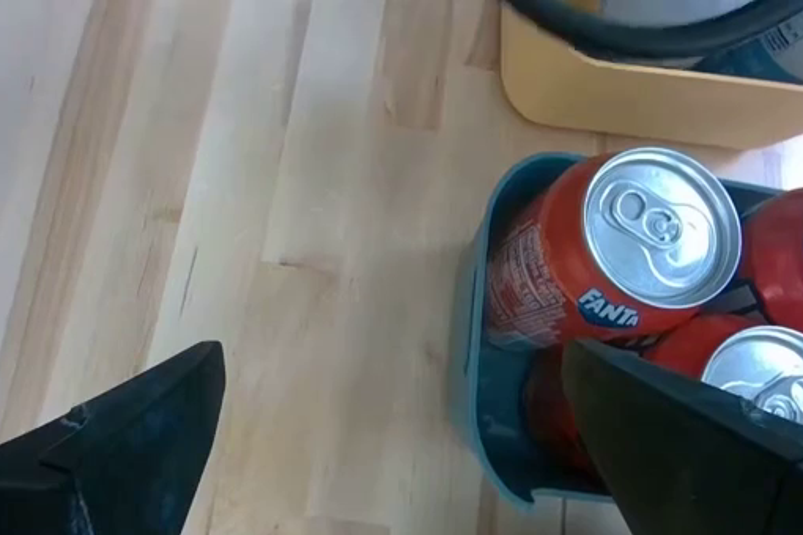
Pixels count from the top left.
If this photo were flipped top-to-bottom, would the silver can seen at (772, 367) be to the left or right of the soda can seen at (614, 257)?
Options: left | right
right
If you cut the photo vertically between the silver can seen at (772, 367) and the soda can seen at (614, 257), would the soda can seen at (614, 257) be on the left-hand piece?
Options: yes | no
yes
